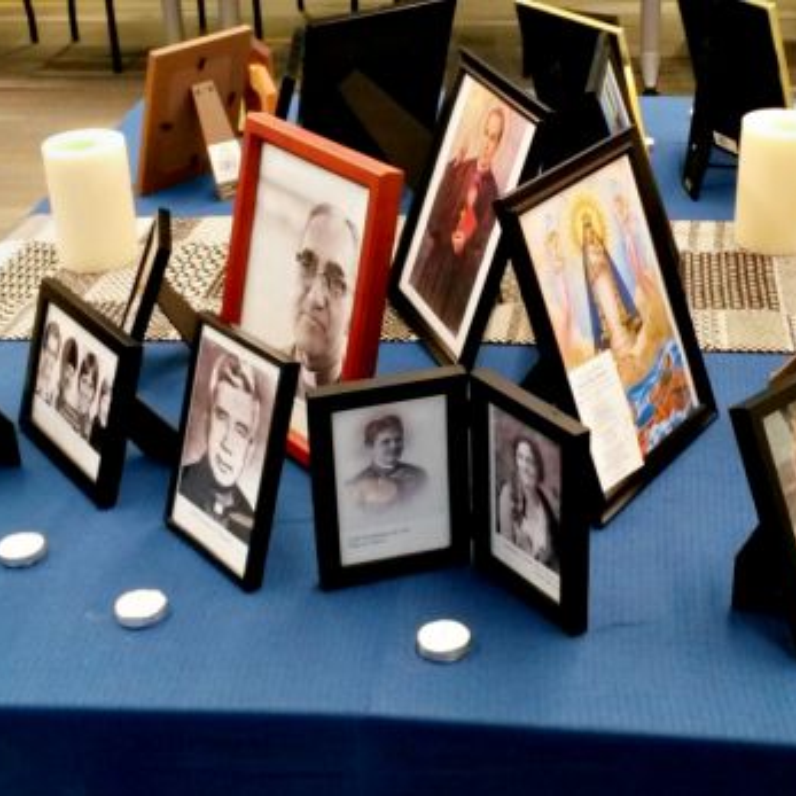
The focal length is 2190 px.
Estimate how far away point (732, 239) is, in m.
2.135
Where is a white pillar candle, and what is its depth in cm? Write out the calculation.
Position in the image: (90, 200)
Edges: (81, 129), (102, 269)
Apparent size = sqrt((102 - 81)^2 + (269 - 129)^2) = 142 px
Real size: about 13.6 cm
Depth = focal length * real size / apparent size = 2190 * 13.6 / 142 = 209.7 cm
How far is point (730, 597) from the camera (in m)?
1.542
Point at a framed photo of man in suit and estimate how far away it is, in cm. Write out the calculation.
Position in the image: (232, 448)
Edges: (225, 570), (237, 331)
Apparent size = sqrt((237 - 225)^2 + (570 - 331)^2) = 239 px
Real size: about 17.4 cm
Depth = focal length * real size / apparent size = 2190 * 17.4 / 239 = 159.4 cm
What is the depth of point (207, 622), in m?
1.544
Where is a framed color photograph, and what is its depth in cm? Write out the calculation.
Position in the image: (611, 310)
Edges: (574, 159), (643, 480)
Apparent size = sqrt((643 - 574)^2 + (480 - 159)^2) = 328 px
Real size: about 24.9 cm
Depth = focal length * real size / apparent size = 2190 * 24.9 / 328 = 166.3 cm
